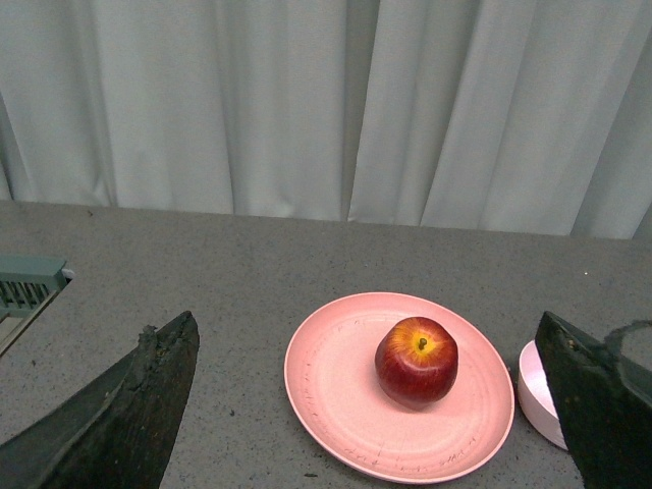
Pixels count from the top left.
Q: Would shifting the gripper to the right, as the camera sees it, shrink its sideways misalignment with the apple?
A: yes
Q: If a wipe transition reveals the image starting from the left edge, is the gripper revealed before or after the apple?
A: before
